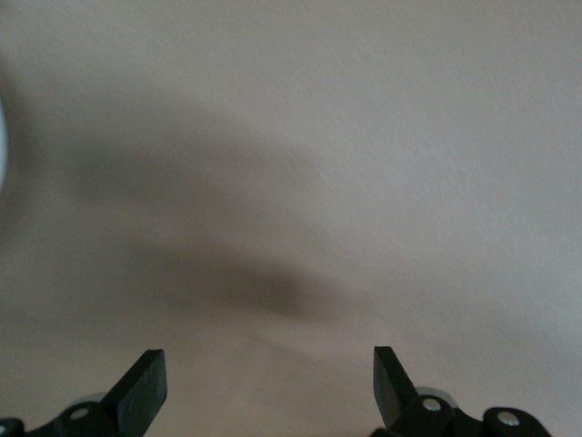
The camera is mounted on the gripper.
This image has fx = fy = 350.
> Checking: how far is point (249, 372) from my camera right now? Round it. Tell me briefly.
The depth of point (249, 372) is 21 cm.
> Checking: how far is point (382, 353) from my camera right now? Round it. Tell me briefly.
The depth of point (382, 353) is 14 cm.
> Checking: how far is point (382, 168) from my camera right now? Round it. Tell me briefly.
The depth of point (382, 168) is 19 cm.
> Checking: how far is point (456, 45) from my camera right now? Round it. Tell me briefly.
The depth of point (456, 45) is 18 cm.
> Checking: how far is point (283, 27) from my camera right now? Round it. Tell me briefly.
The depth of point (283, 27) is 17 cm.
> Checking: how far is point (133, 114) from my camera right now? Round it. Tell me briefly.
The depth of point (133, 114) is 18 cm.
